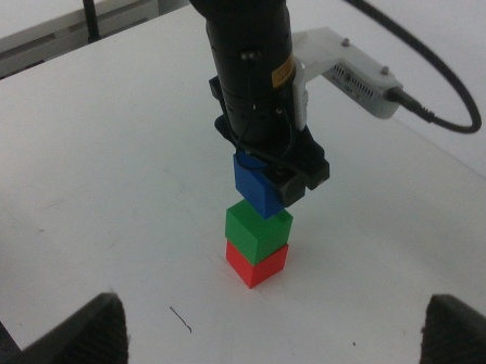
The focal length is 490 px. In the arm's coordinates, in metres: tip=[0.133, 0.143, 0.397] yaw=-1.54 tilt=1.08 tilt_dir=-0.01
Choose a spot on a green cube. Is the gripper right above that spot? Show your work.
Green cube: pixel (257, 235)
Going straight down, the gripper lands: below the picture
Offset right in the picture: about 0.022 m
Offset up in the picture: about 0.239 m
Picture right, in the arm's axes = (cos(yaw), sin(yaw)) = (cos(-1.54), sin(-1.54)) = (0.031, -1.000)
Picture up, in the arm's axes = (-sin(yaw), cos(yaw)) = (1.000, 0.031)
Move = offset right * picture right + offset up * picture up = 0.022 * (0.031, -1.000) + 0.239 * (1.000, 0.031) = (0.240, -0.015) m
Goal = tip + move = (0.133, 0.143) + (0.240, -0.015) = (0.373, 0.128) m
Length of the move = sqrt(0.240^2 + (-0.015)^2) = 0.240 m
Lined up (within 0.02 m)? 0.240 >= 0.02, so no
